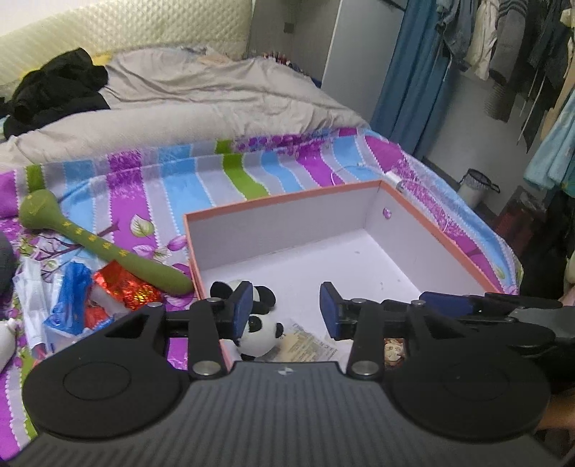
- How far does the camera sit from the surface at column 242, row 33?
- 1.546 m
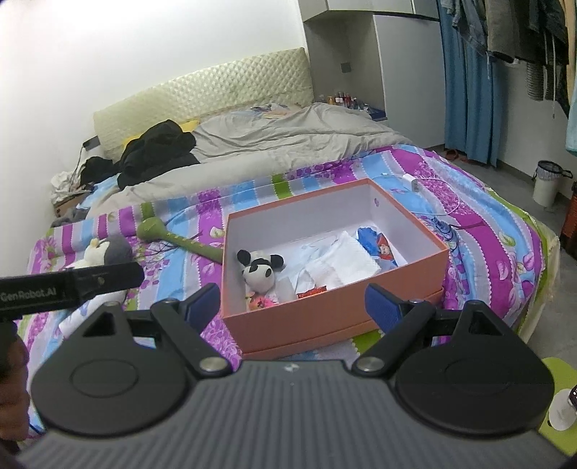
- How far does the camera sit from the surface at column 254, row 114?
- 1.362 m
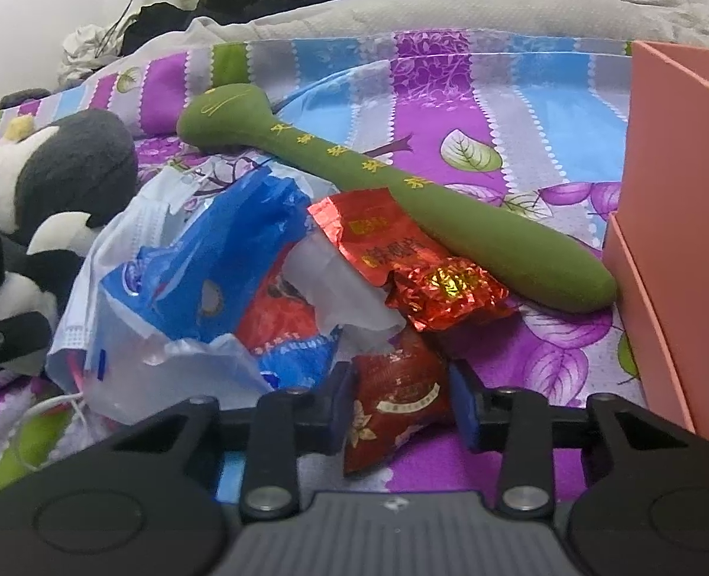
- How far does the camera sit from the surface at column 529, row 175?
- 0.270 m
